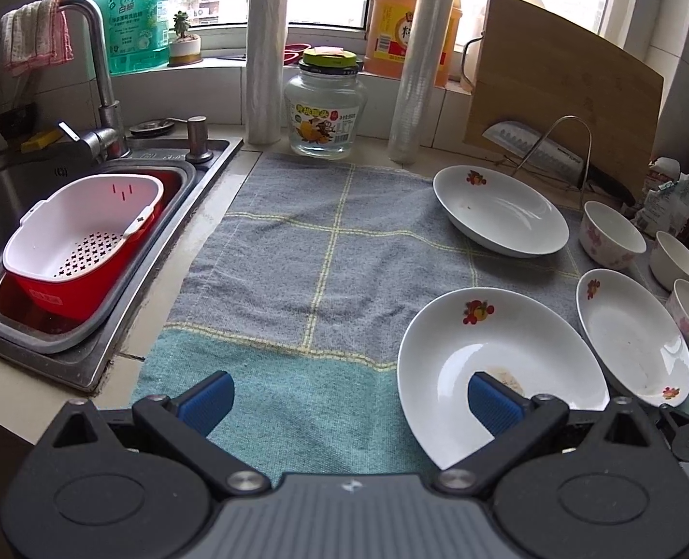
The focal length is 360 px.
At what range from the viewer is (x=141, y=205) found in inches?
16.02

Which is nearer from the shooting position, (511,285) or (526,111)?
(511,285)

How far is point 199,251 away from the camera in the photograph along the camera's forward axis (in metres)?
0.315

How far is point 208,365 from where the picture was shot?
24.2cm

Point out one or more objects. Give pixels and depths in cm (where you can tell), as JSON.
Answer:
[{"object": "stained plate", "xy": [495, 351], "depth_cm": 27.2}, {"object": "towel", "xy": [307, 265], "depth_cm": 32.6}, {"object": "wire rack", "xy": [534, 146]}, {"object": "glass jar", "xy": [324, 109]}, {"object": "cutting board", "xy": [563, 86], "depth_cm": 40.2}, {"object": "red-and-white strainer basket", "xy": [80, 240], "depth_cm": 41.2}]

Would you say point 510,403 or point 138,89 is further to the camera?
point 138,89

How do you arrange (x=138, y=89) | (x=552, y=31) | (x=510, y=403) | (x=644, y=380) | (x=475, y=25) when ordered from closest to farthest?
(x=510, y=403) < (x=644, y=380) < (x=552, y=31) < (x=475, y=25) < (x=138, y=89)

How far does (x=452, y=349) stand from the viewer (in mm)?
268

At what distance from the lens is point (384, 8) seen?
0.421 meters

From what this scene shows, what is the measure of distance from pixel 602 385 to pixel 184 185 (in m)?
0.494

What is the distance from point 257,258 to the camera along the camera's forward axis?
1.071 feet

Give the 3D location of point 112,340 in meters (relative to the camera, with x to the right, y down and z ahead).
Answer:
(-0.182, 0.046, 0.238)

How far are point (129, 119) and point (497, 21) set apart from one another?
640 mm

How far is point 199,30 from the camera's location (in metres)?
0.530

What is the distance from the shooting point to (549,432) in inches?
2.86

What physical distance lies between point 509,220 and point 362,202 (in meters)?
0.190

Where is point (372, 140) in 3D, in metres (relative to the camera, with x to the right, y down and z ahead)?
(0.045, -0.226, 0.552)

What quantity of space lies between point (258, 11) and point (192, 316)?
0.393 meters
